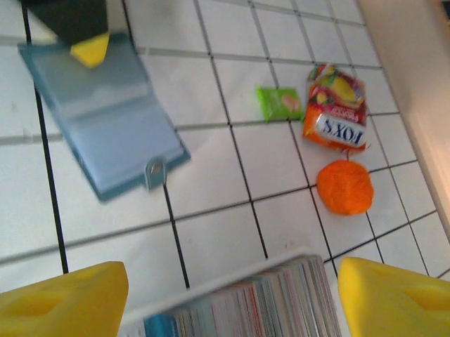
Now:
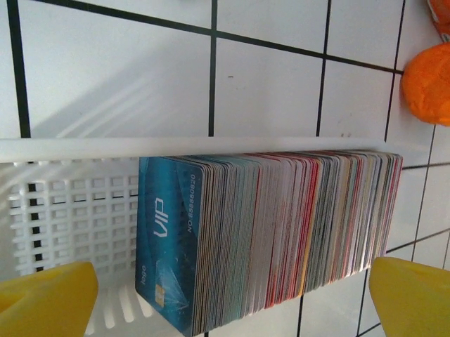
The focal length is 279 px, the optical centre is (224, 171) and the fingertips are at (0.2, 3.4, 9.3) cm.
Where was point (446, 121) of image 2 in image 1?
[354, 213]
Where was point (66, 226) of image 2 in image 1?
out of view
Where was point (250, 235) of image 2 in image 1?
out of view
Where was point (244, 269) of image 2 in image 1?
out of view
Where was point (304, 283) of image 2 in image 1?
out of view
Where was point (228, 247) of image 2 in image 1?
out of view
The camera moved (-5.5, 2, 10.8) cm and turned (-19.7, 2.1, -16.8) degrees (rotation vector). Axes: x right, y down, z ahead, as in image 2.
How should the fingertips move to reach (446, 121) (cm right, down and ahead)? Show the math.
Same point in image 1: (354, 213)
Lens distortion: small
Without the rotation = (354, 213) rotated by (19.7, -2.1, 16.8) degrees = (337, 151)
Shift in x = 337 - 446 = -109 px
Pixels from centre = 337 - 224 = 113 px
Depth = (focal length * move right - pixels from centre * move ahead) / shift = (279 * (-5.5) - 113 * 10.8) / (-109) = (-1534.5 - 1220.4) / (-109) = -2754.9 / (-109) = 25.3 cm
Right of the camera: about 20.4 cm
Down from the camera: about -4.6 cm
From the fingertips = (right, down, depth) - fingertips = (20.4, -4.6, 25.3) - (0.2, 3.4, 9.3) = (20.2, -8.0, 16.0) cm
Would the fingertips close on that exact spot? no
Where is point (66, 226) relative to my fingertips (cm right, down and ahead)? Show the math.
Same point in image 1: out of view, so can't triangulate
Depth: about 14.5 cm
Right of the camera = (x - centre x) * depth / focal length = (66 - 224) * 14.5 / 279 = -8.2 cm
Down from the camera = (y - centre y) * depth / focal length = (226 - 171) * 14.5 / 279 = 2.9 cm
From the fingertips = (right, down, depth) - fingertips = (-8.2, 2.9, 14.5) - (0.2, 3.4, 9.3) = (-8.4, -0.5, 5.2) cm
Would the fingertips close on that exact spot? no
